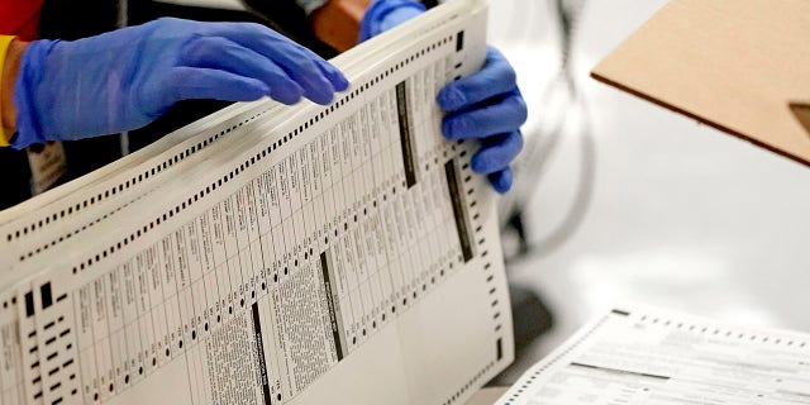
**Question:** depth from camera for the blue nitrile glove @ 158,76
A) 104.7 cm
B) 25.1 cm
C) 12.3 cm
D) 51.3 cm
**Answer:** A)

